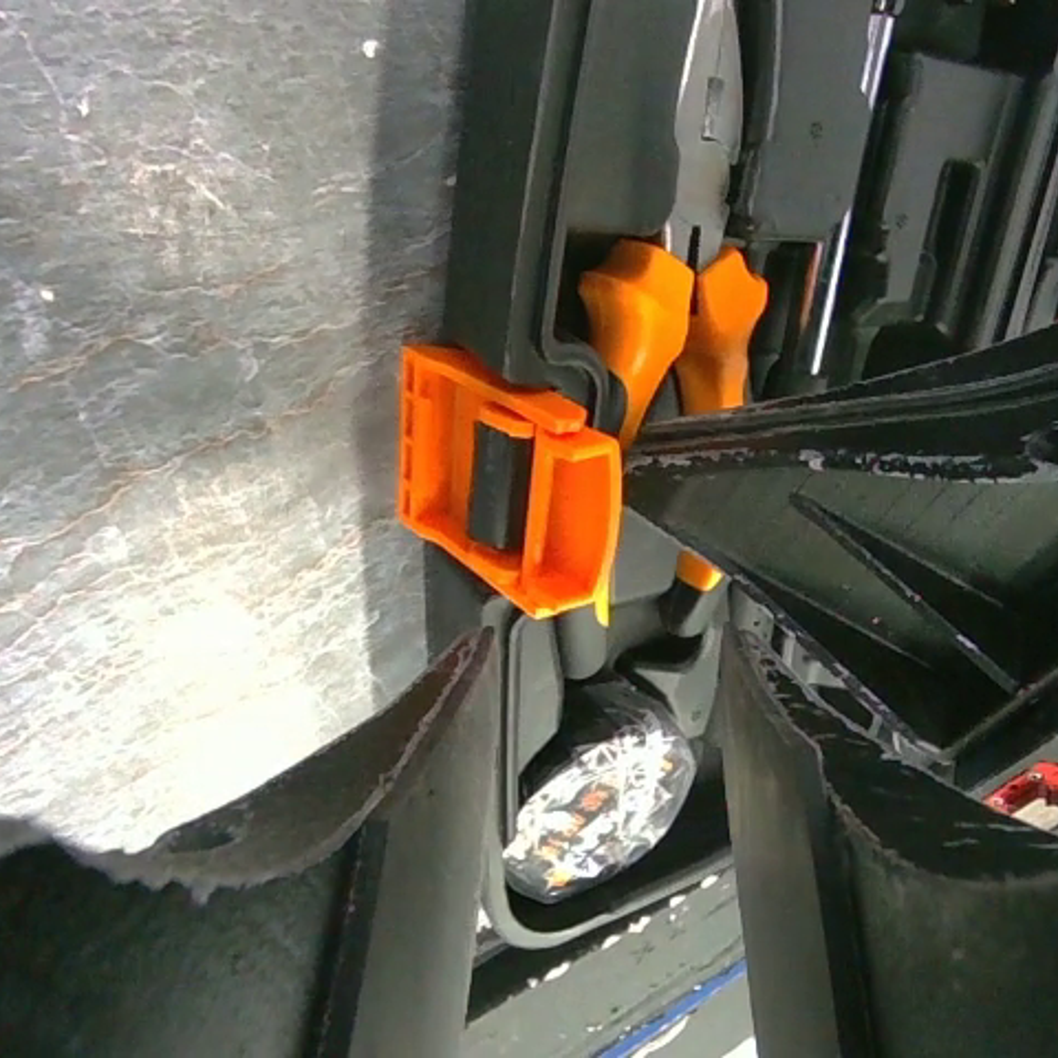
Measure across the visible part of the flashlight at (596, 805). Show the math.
True size ~ 5.7 cm
Opposite edges: (541, 901), (659, 697)
Size in pixels = sqrt((659 - 541)**2 + (901 - 697)**2) = 236 px
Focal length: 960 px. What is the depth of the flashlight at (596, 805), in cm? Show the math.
Depth = focal length * true size / size in pixels = 960 * 5.7 / 236 = 23.2 cm
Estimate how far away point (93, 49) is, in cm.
13.2
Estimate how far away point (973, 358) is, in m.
0.166
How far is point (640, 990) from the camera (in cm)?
33.3
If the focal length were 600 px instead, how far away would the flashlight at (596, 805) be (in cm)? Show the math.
Depth = focal length * true size / size in pixels = 600 * 5.7 / 236 = 14.5 cm
